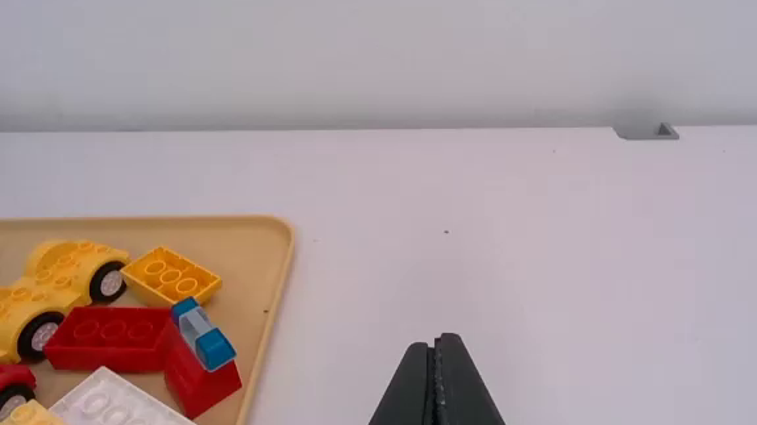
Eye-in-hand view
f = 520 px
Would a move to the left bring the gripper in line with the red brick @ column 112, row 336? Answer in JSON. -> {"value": true}
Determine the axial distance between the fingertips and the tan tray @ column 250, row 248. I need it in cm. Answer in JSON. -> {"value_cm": 25.9}
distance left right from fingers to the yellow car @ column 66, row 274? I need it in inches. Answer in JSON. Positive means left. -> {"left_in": 9.4}
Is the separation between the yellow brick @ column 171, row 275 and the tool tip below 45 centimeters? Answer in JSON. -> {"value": true}
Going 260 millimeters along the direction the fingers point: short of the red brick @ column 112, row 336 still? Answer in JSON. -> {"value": false}
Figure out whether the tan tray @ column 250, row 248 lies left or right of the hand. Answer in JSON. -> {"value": "left"}
